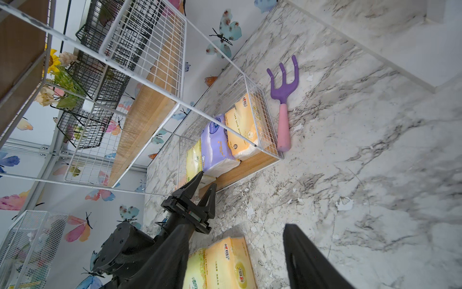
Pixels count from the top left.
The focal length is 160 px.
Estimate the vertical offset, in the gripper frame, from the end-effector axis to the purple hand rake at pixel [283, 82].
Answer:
up by 3.5 centimetres
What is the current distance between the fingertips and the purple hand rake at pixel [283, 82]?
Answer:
~37.7 centimetres
